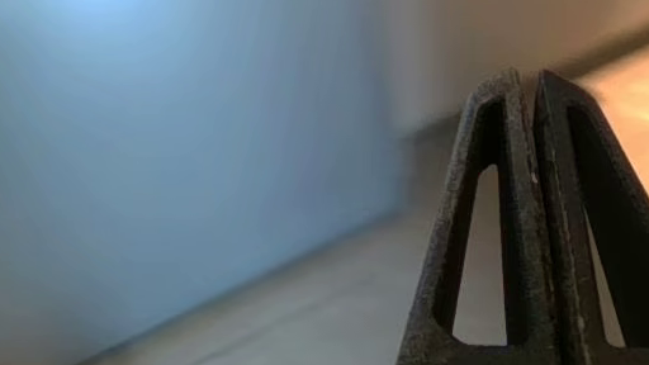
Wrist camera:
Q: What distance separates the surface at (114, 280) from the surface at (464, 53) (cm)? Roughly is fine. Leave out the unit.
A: 59
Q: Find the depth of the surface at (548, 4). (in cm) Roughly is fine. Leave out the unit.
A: 126
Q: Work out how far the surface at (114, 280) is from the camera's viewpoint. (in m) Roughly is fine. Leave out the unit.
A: 1.15
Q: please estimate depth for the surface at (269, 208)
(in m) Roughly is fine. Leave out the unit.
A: 1.19
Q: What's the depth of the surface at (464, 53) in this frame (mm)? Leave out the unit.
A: 1261
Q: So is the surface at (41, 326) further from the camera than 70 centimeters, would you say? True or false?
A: true
